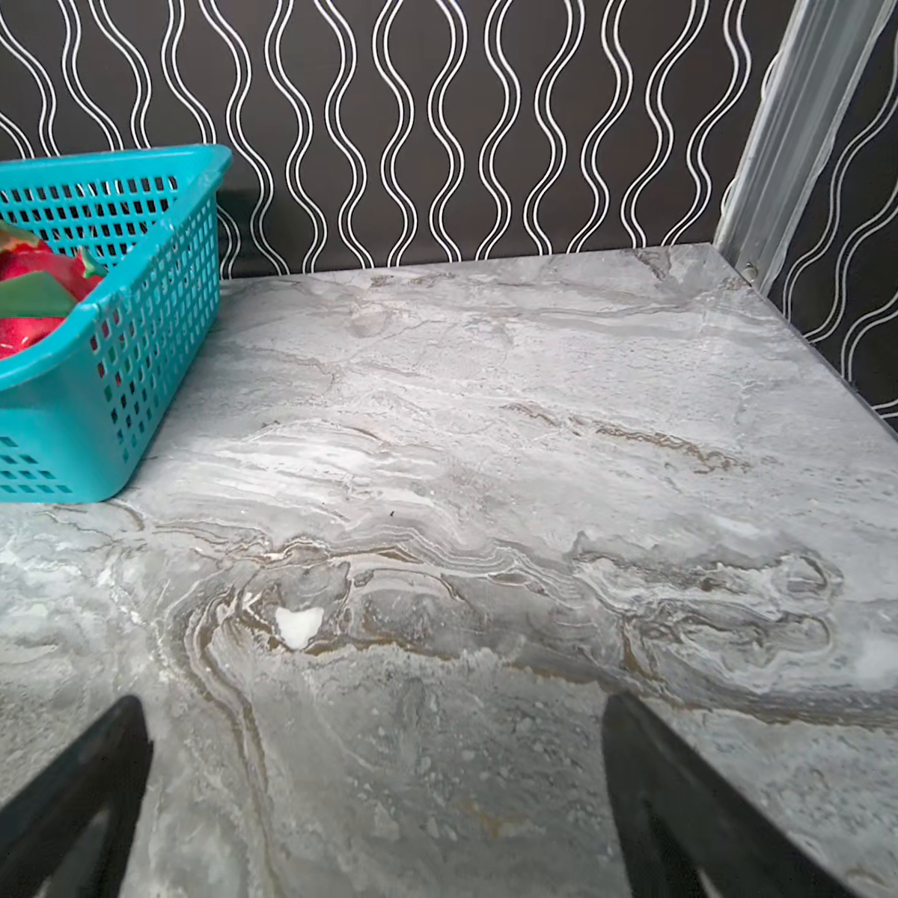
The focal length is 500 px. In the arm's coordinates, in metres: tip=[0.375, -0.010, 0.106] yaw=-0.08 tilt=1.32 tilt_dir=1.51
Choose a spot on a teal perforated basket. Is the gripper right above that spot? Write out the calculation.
Teal perforated basket: at (38, 425)
Where the gripper would land: (408, 863)
Error right in the picture ≈ -0.153 m
Error up in the picture ≈ 0.130 m
Picture right, in the arm's axes = (cos(yaw), sin(yaw)) = (cos(-0.08), sin(-0.08)) = (0.997, -0.080)
Picture up, in the arm's axes = (-sin(yaw), cos(yaw)) = (0.080, 0.997)
Move = error right × picture right + error up × picture up = -0.153 × (0.997, -0.080) + 0.130 × (0.080, 0.997) = (-0.142, 0.142) m
New position = tip + move = (0.375, -0.010) + (-0.142, 0.142) = (0.233, 0.132) m
Distance to move = √((-0.142)² + 0.142²) = 0.201 m
Lined up (within 0.02 m)? 0.201 ≥ 0.02, so no
